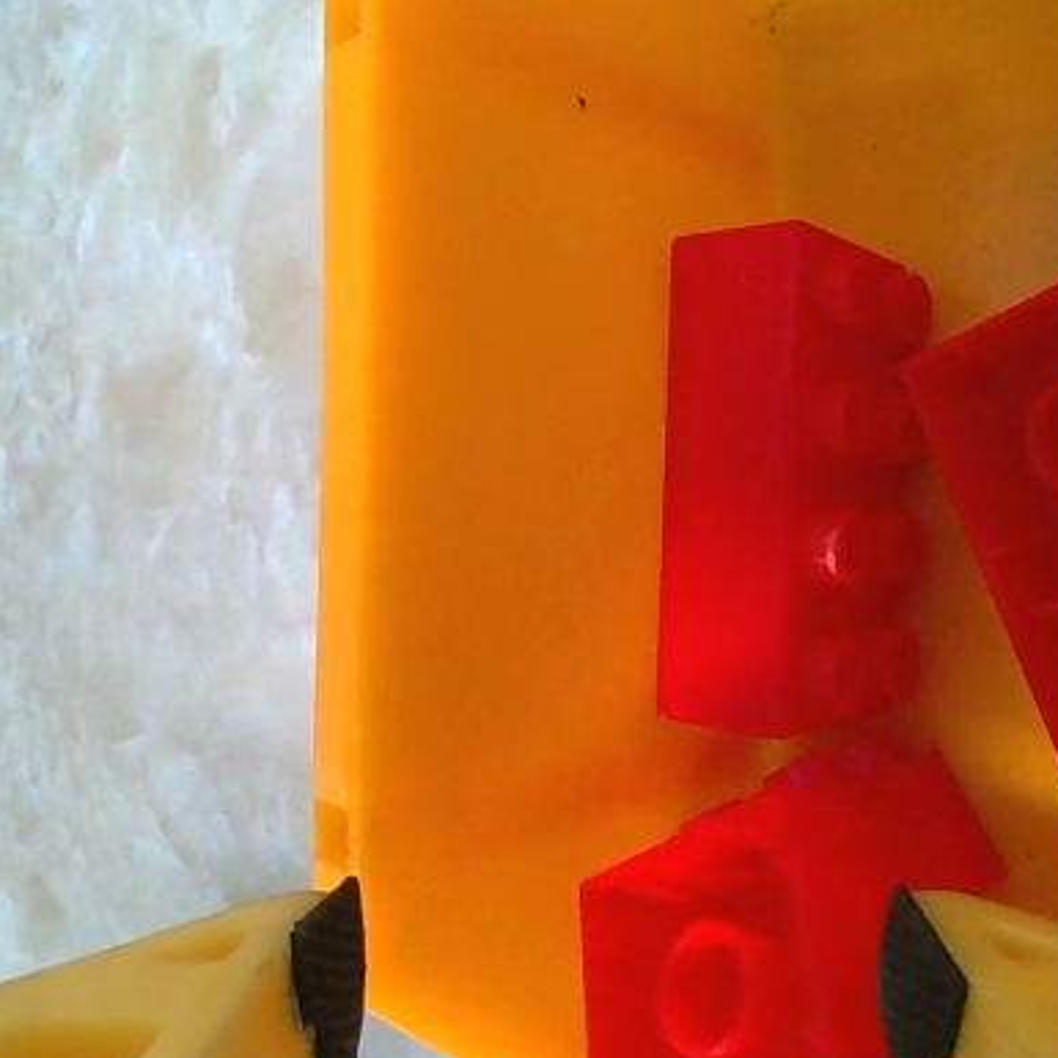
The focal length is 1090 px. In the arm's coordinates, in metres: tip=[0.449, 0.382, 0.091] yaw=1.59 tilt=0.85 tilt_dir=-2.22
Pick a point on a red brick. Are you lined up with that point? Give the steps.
Red brick: at (765, 1020)
Where the gripper would land if it went straight down: (863, 849)
Error right in the picture ~ -0.002 m
Error up in the picture ~ -0.015 m
Picture right, in the arm's axes = (cos(yaw), sin(yaw)) = (cos(1.59), sin(1.59)) = (-0.019, 1.000)
Picture up, in the arm's axes = (-sin(yaw), cos(yaw)) = (-1.000, -0.019)
Move = error right * picture right + error up * picture up = -0.002 * (-0.019, 1.000) + (-0.015) * (-1.000, -0.019) = (0.015, -0.002) m
New position = tip + move = (0.449, 0.382) + (0.015, -0.002) = (0.464, 0.380) m
Length of the move = sqrt(0.015**2 + (-0.002)**2) = 0.015 m
Lined up (within 0.02 m)? 0.015 < 0.02, so yes
